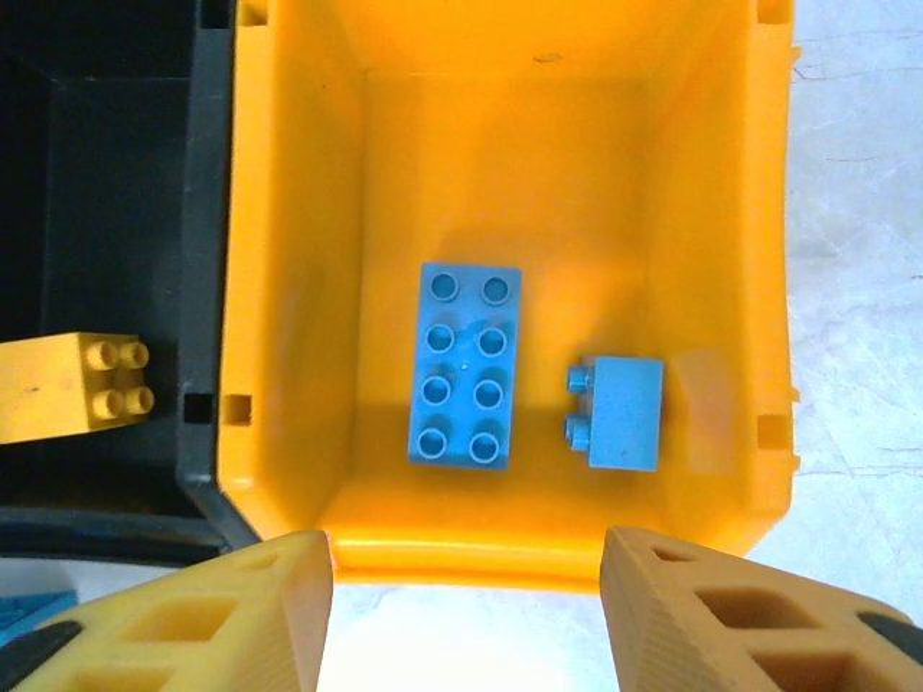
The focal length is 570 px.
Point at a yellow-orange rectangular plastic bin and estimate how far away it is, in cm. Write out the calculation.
Location: (720, 218)
Edge pixels: (226, 295), (787, 297)
Size in the image = sqrt((787 - 226)^2 + (297 - 295)^2) = 561 px
Actual size: about 12.0 cm
Distance = focal length * actual size / size in the image = 570 * 12.0 / 561 = 12.2 cm
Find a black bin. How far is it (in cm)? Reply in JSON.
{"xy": [130, 186], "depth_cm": 20.9}
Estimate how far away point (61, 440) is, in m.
0.208
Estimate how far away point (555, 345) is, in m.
0.194
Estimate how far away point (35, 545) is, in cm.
17.5
